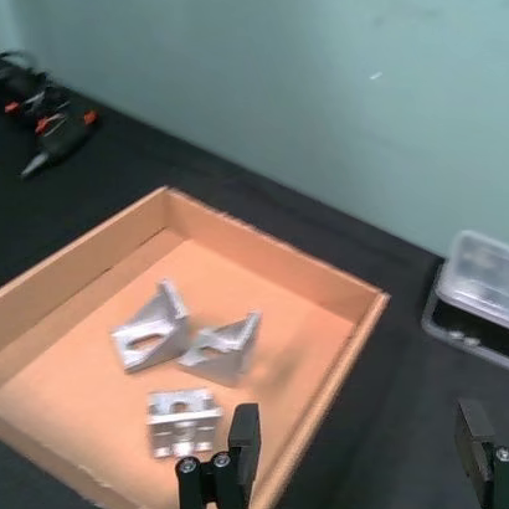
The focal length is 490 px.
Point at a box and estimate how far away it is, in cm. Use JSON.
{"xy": [26, 363], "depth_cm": 29.8}
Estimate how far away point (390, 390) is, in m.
0.342
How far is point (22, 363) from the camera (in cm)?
29.7
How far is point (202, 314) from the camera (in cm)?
35.5
